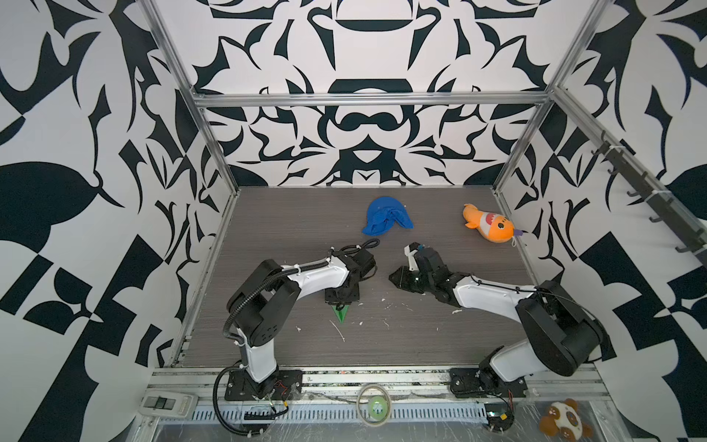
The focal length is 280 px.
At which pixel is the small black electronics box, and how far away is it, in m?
(500, 416), 0.718 m
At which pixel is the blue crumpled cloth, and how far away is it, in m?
(383, 211), 1.071 m
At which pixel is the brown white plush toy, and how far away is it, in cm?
(563, 419), 68.1 cm
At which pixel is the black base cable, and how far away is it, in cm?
(216, 381), 70.0 cm
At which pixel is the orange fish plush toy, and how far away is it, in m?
(496, 227), 1.001 m
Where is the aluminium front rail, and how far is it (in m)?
(168, 386), 0.764 m
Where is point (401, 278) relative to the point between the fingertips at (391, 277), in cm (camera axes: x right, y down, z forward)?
1.7, -2.1, -10.5
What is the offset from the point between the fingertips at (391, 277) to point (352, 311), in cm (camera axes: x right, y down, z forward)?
-12.5, 10.1, -2.6
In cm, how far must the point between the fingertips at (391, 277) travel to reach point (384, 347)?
20.8
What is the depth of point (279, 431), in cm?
69.1
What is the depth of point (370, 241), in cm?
81.6
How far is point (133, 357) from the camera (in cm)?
71.7
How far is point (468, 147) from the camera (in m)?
1.143
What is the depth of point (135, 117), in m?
0.722
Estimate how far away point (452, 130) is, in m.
1.077
